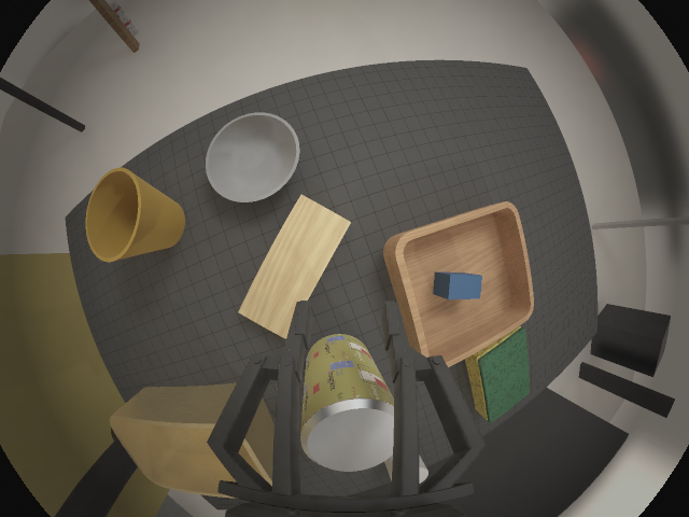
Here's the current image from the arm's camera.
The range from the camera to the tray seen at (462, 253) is 9.7 inches.
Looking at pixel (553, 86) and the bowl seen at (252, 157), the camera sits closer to the bowl seen at (252, 157).
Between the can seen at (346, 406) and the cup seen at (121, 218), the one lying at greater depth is the cup.
